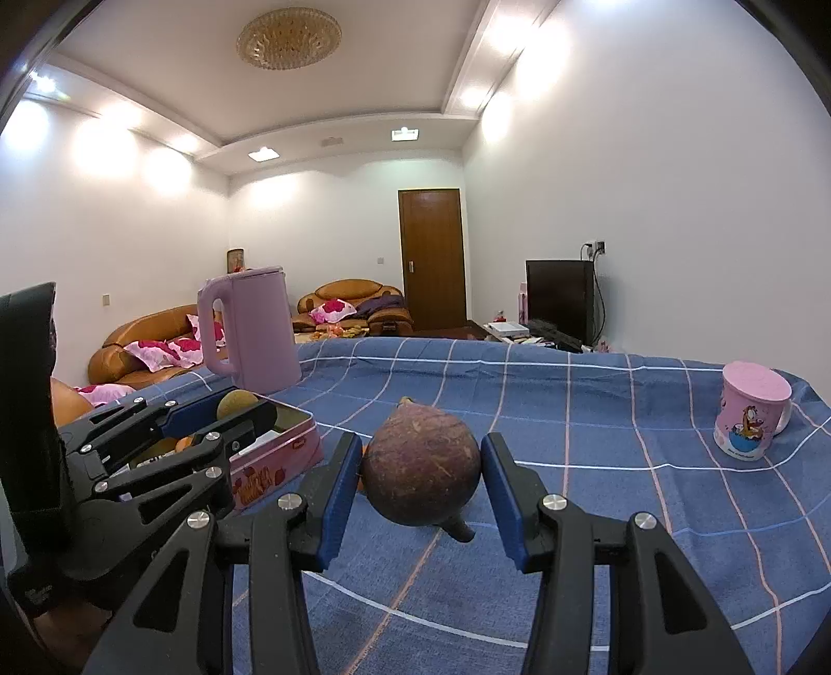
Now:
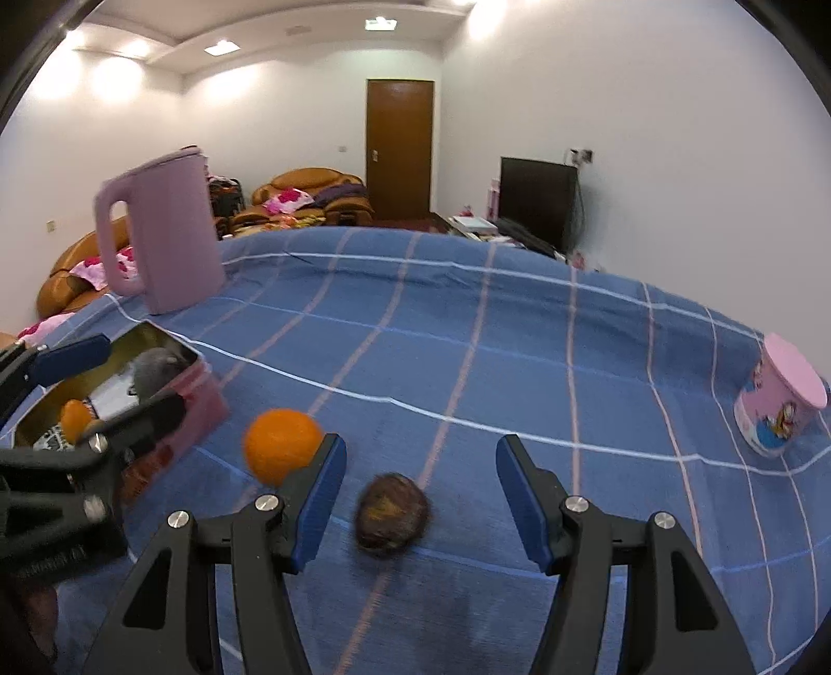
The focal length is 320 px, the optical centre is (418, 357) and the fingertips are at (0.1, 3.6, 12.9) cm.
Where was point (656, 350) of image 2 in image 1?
[638, 402]
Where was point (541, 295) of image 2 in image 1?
[544, 376]
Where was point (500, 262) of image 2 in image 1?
[515, 356]
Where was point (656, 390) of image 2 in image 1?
[637, 430]
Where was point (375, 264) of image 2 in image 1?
[424, 364]
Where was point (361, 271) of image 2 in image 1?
[413, 370]
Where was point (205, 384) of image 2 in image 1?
[314, 432]
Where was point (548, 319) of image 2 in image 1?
[551, 393]
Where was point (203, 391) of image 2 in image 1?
[311, 437]
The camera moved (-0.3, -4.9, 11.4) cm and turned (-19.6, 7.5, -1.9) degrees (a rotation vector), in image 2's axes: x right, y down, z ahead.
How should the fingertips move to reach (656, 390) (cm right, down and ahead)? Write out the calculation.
In image 1: (637, 430)
Lens distortion: noticeable, but triangulation still works here
With the camera's turn undone = (637, 430) rotated by (19.6, -7.5, 1.9) degrees = (576, 324)
Disparity in x = 576 - 656 = -80 px
Pixels from centre = 576 - 418 = 158 px
Depth = (focal length * move right - pixels from centre * move ahead) / disparity = (320 * (-0.3) - 158 * 11.4) / (-80) = (-96 - 1801.2) / (-80) = -1897.2 / (-80) = 23.7 cm
Right of the camera: about 22.2 cm
Down from the camera: about 3.1 cm
From the fingertips = (right, down, depth) - fingertips = (22.2, 3.1, 23.7) - (0.1, 3.6, 12.9) = (22.1, -0.5, 10.8) cm
Would closing now pinch that exact spot? no
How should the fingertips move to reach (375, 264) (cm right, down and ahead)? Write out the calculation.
In image 1: (424, 364)
Lens distortion: too large to triangulate
Depth by eye: about 34.3 cm
Right of the camera: about -4.8 cm
Down from the camera: about -10.4 cm
From the fingertips = (right, down, depth) - fingertips = (-4.8, -10.4, 34.3) - (0.1, 3.6, 12.9) = (-4.9, -14.0, 21.4) cm
Would closing now pinch that exact spot? no
